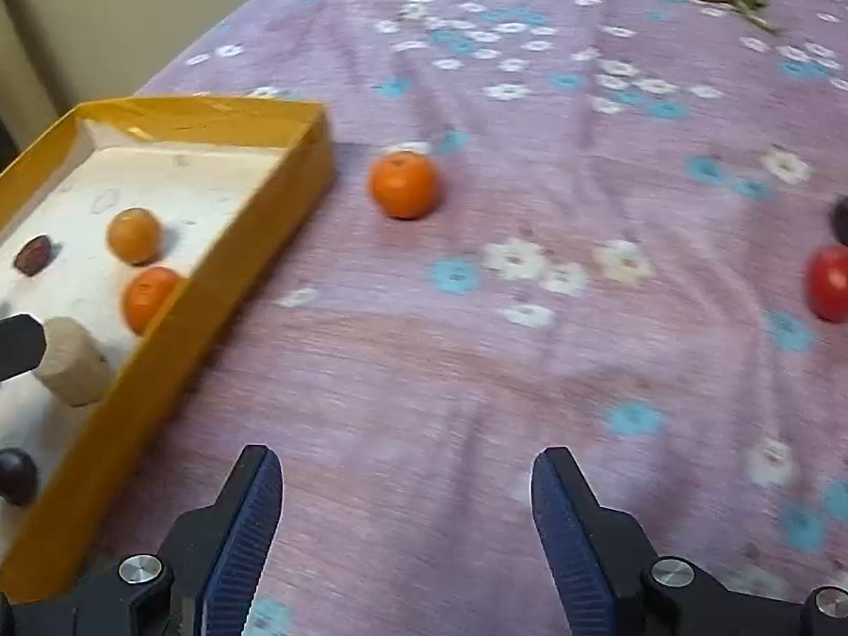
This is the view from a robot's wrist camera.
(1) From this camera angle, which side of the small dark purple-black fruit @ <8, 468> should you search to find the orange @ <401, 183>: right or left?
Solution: right
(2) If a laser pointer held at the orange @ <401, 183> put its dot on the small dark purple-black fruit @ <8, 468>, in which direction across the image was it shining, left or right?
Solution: left
